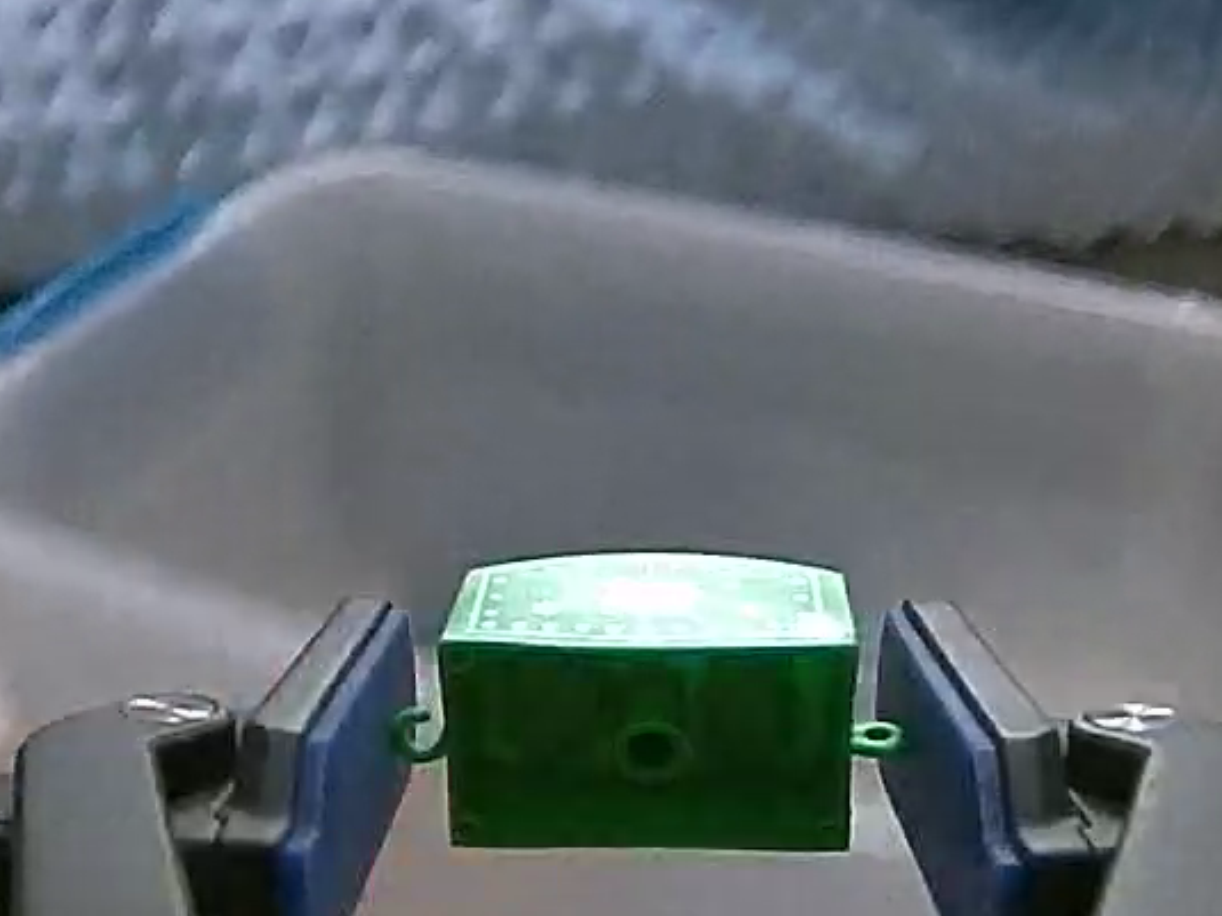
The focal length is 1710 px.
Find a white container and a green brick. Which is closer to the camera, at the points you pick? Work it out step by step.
White container: pixel (394, 373), depth: about 44.4 cm
Green brick: pixel (611, 693), depth: about 12.7 cm
Compare the depths: 12.7 < 44.4
Closer to the camera: green brick
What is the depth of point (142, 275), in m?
0.372
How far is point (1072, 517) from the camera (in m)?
0.386
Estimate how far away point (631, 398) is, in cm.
42.0
